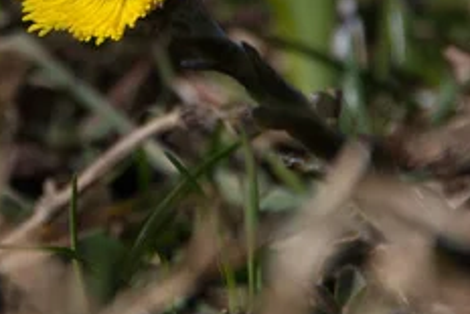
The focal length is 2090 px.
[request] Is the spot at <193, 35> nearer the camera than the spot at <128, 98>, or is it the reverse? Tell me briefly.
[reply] The spot at <193, 35>, it seems.
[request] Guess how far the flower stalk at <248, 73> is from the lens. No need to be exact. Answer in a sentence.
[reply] Its depth is about 252 millimetres.
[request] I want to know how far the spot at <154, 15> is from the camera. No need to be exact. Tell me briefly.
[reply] Maybe 247 millimetres.
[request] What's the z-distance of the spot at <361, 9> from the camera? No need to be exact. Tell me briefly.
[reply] Close to 346 millimetres.
